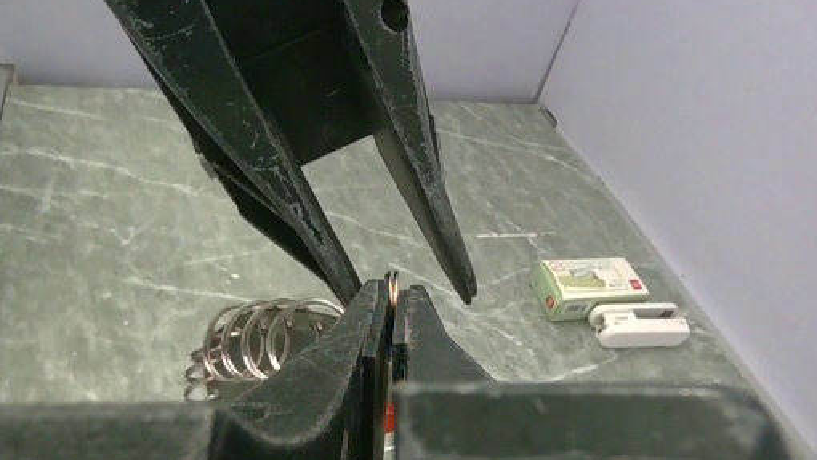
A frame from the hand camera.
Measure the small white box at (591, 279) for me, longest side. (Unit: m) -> Measured along its longest side, the small white box at (591, 279) is about 0.120 m.
